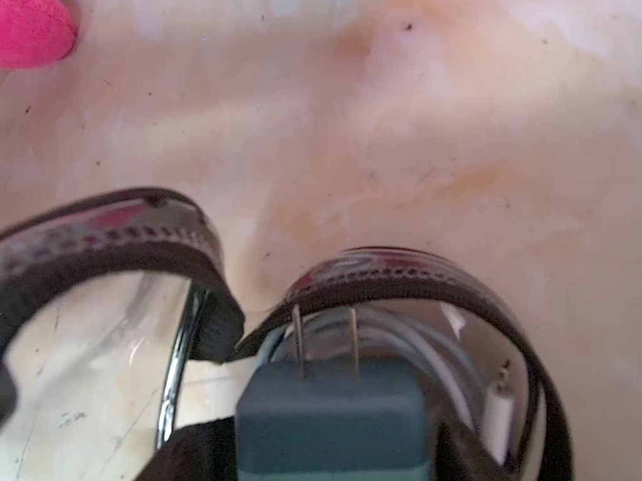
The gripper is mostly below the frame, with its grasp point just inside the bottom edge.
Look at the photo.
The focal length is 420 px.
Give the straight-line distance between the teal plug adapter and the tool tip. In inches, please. 0.7
